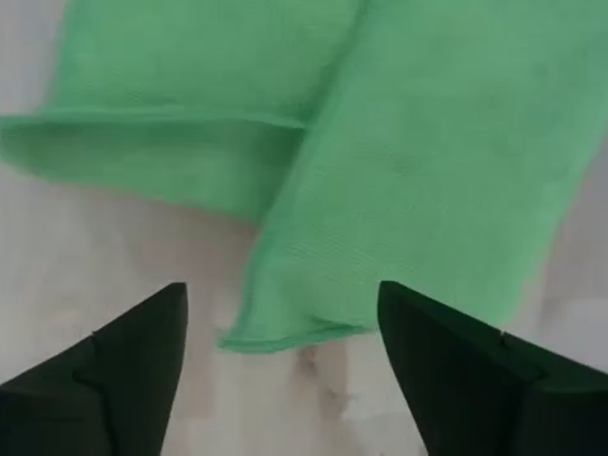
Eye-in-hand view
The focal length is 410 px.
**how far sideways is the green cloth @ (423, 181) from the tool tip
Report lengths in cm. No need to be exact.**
right 5 centimeters

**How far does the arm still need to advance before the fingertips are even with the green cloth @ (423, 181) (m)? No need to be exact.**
approx. 0.05 meters

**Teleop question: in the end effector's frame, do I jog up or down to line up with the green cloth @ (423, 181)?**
up

